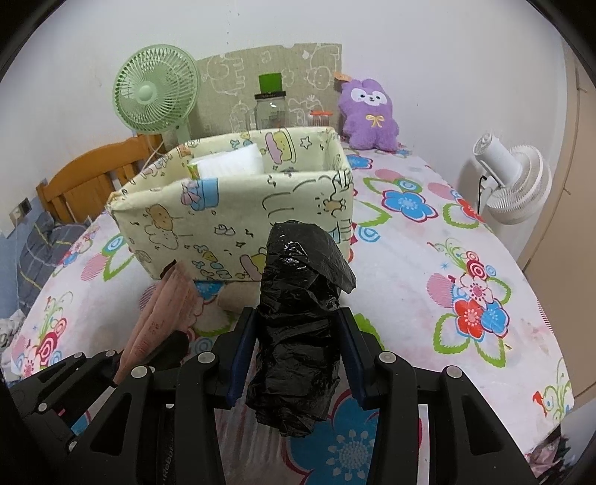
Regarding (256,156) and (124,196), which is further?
(256,156)

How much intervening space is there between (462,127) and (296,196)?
758 millimetres

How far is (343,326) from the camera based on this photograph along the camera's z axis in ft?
0.318

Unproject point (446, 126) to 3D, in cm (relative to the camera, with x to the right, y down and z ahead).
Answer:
(47.2, -40.5, 52.0)

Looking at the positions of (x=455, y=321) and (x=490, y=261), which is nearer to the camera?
(x=455, y=321)

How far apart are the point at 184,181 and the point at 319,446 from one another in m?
0.184

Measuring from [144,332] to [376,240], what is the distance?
0.219 m

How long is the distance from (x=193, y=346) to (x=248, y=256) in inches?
3.27

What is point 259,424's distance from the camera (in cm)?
11.2

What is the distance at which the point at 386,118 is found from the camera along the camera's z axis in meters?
0.434

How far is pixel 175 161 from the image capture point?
0.231 meters

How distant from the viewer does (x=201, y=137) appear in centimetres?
58.9

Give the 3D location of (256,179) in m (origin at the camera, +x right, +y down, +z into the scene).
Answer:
(-0.024, -0.044, 0.128)

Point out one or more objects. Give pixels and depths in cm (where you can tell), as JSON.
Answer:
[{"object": "jar", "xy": [271, 110], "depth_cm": 42.4}, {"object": "white fan", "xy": [512, 183]}, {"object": "crumpled black plastic bag roll", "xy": [302, 306], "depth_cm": 10.2}, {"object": "green fan", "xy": [157, 93], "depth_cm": 31.0}, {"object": "white soft pack", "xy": [229, 164], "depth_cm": 20.9}, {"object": "purple plush", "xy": [369, 114], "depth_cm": 43.2}]

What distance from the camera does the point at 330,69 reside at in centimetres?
45.7

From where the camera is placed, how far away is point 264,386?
0.269ft

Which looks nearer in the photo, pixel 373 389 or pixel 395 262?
pixel 373 389

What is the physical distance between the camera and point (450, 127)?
520 millimetres
